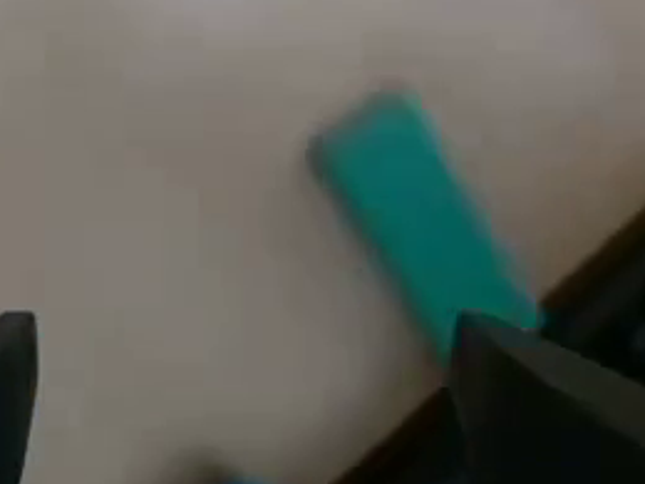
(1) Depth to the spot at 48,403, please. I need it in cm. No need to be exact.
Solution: 19 cm
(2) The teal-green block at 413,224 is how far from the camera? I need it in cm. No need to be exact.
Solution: 19 cm
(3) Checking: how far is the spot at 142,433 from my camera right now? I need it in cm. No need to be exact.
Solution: 20 cm
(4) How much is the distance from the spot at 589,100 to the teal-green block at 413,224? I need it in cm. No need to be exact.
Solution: 6 cm
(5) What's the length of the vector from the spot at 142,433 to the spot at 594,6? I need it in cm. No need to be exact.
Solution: 15 cm
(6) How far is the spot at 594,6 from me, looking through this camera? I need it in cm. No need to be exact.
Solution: 20 cm
